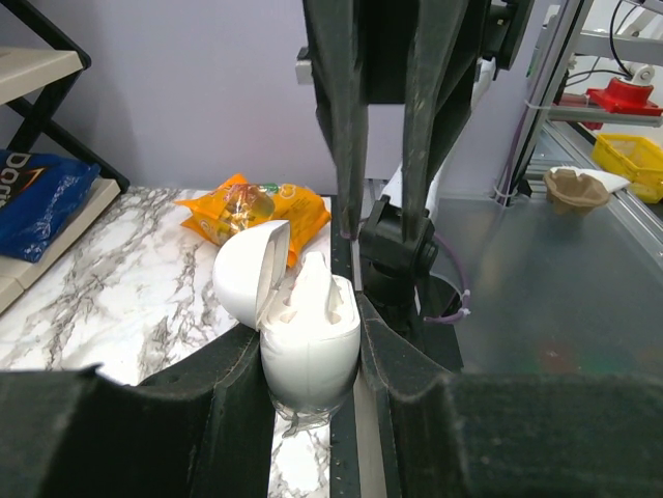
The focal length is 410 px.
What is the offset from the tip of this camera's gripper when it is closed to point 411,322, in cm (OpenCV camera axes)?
(10.5, 6.8, 36.8)

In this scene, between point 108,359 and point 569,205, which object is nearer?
point 108,359

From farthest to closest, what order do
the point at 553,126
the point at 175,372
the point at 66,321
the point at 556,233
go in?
the point at 553,126, the point at 556,233, the point at 66,321, the point at 175,372

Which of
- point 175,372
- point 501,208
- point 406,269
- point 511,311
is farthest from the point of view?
point 501,208

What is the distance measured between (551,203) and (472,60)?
72.5cm

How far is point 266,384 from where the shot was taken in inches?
2.82

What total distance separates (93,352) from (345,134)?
464 mm

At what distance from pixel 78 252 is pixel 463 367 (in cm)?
55.5

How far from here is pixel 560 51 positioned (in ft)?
1.995

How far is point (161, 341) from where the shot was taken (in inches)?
18.90

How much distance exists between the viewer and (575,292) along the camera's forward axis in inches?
23.51

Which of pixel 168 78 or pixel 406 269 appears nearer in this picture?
pixel 406 269

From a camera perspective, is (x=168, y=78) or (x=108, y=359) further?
(x=168, y=78)

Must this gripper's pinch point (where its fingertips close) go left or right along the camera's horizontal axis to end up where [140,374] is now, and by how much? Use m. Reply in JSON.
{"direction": "left", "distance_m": 0.208}

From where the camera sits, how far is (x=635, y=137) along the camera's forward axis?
8.709ft

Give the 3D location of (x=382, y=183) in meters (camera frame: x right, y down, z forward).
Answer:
(0.093, -0.136, 0.780)

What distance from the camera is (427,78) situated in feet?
0.389

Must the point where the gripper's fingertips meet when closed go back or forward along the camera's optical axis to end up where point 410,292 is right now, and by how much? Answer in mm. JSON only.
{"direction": "forward", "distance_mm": 370}

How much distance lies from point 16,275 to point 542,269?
738mm

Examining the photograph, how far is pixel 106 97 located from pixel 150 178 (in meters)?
0.155

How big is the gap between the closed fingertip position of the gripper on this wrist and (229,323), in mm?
388

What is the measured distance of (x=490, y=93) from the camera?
2.189ft

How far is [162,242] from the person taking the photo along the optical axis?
0.617 metres

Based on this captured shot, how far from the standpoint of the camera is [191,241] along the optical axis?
2.048 feet

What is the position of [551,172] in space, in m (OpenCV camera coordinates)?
(0.415, -0.155, 0.769)

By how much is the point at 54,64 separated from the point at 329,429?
657 millimetres

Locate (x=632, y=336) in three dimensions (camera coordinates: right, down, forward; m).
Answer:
(0.400, 0.111, 0.538)
